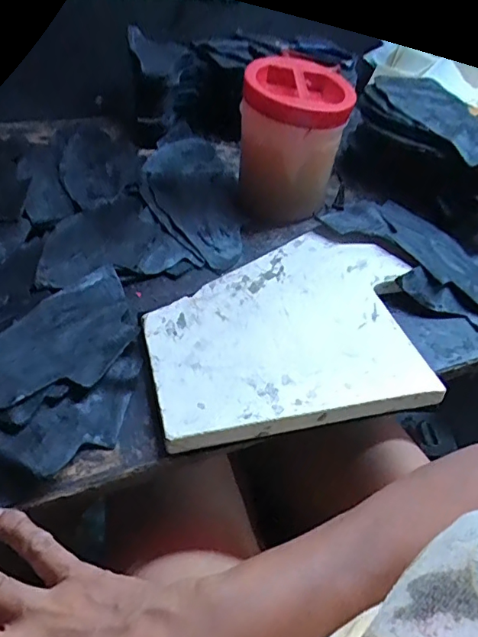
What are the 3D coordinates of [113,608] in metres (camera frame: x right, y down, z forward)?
(-0.060, 0.139, 0.239)

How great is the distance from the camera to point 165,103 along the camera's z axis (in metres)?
0.688

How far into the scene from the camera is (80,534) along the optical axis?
37.2 cm

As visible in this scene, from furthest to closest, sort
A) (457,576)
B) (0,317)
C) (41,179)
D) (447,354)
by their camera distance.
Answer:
(41,179), (447,354), (0,317), (457,576)

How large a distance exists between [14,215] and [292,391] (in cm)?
35.0

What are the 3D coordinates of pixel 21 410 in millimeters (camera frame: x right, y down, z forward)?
(-150, 64, 346)

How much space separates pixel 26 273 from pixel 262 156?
0.893 ft

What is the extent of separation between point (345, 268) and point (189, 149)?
12.75 inches

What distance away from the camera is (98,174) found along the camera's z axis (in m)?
0.615

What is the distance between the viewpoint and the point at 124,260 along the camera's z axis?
0.495 metres

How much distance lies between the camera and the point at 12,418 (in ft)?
1.124

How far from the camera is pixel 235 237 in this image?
1.827ft

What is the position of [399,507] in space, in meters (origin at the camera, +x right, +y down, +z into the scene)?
(0.093, 0.109, 0.288)

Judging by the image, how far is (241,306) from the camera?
0.450 metres

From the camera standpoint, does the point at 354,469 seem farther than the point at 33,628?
Yes

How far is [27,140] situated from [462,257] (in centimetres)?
57.7

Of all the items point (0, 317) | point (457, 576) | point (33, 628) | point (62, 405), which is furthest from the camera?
point (0, 317)

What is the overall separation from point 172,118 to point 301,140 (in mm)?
250

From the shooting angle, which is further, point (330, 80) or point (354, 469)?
point (330, 80)

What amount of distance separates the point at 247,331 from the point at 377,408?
0.123m

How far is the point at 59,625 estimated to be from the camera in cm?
23.2

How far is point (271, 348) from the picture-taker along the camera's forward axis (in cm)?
41.3

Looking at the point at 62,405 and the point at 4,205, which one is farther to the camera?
the point at 4,205
